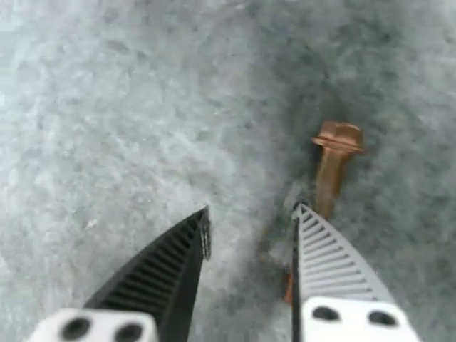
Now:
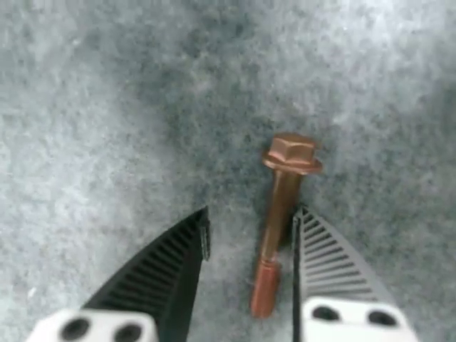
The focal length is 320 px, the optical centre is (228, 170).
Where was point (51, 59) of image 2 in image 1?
[205, 17]
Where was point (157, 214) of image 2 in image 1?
[244, 182]
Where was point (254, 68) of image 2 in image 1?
[390, 76]
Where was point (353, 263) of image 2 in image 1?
on the gripper
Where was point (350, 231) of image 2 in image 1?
[432, 255]
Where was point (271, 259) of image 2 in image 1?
hidden
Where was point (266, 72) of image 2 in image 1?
[401, 83]
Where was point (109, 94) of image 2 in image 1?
[245, 61]
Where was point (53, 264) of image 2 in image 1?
[123, 199]
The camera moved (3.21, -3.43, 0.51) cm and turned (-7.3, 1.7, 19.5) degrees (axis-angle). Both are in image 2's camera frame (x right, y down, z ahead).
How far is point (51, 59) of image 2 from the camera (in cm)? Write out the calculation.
In image 1: (205, 17)
Lens distortion: small
With the camera's turn undone = (205, 17) rotated by (7.3, -1.7, -19.5) degrees = (133, -17)
Parallax in x = 133 - 51 = 82 px
Pixels from centre = 133 - 228 = -95 px
Depth = (focal length · move right - pixels from centre · move ahead) / parallax = (320 · 3.21 - (-95) · 0.51) / 82 = (1027.2 - (-48.45)) / 82 = 1075.65 / 82 = 13.1 cm
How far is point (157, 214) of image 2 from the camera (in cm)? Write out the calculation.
In image 1: (244, 182)
Lens distortion: small
With the camera's turn undone = (244, 182) rotated by (7.3, -1.7, -19.5) degrees = (231, 137)
Parallax in y = 137 - 214 = -77 px
Pixels from centre = 137 - 170 = -33 px
Depth = (focal length · move down - pixels from centre · move ahead) / parallax = (320 · (-3.43) - (-33) · 0.51) / (-77) = (-1097.6 - (-16.83)) / (-77) = -1080.77 / (-77) = 14.0 cm
